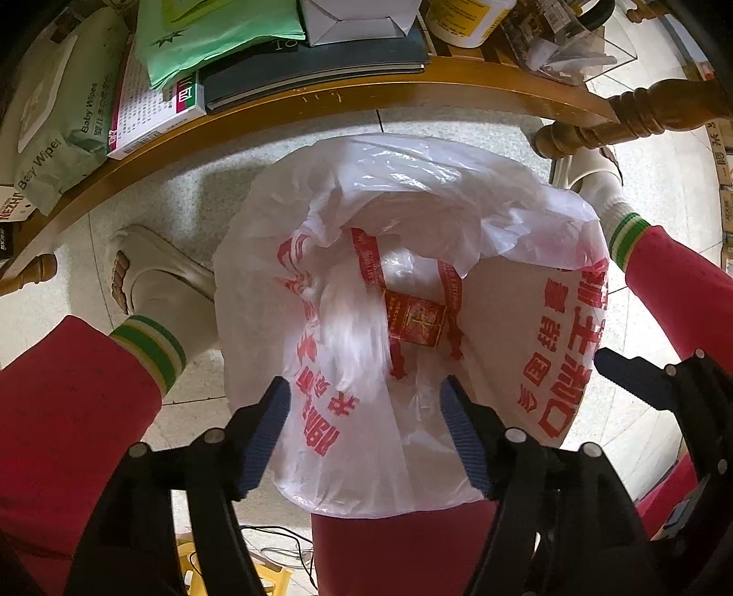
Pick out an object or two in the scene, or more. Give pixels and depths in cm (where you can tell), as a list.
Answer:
- soft green wipes pack (60, 137)
- glossy wooden shelf (320, 98): 15.3 cm
- folded white carton (358, 20)
- small red box (414, 318): 34.1 cm
- speckled floor (183, 206): 30.4 cm
- blurred white crumpled wad (352, 330): 29.7 cm

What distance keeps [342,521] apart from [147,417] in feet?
0.69

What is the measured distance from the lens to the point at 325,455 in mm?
198

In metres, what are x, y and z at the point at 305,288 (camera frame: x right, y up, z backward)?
(-0.043, 0.014, -0.204)

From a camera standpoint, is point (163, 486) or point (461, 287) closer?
point (163, 486)

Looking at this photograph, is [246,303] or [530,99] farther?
[530,99]

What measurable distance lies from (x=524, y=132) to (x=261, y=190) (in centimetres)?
41.5

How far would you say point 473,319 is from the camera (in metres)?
0.30

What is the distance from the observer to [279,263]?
5.74 inches

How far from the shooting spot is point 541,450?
0.213 feet

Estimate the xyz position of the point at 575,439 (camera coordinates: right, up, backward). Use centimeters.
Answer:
(51.7, -32.2, -48.9)

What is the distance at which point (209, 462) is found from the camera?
0.06 meters

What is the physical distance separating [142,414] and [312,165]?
0.709ft

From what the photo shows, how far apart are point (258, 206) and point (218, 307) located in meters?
0.05

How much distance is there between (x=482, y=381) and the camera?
0.884ft

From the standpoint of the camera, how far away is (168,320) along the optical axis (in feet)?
0.76

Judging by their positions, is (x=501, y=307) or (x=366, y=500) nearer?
(x=366, y=500)

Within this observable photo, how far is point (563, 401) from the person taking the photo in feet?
0.56
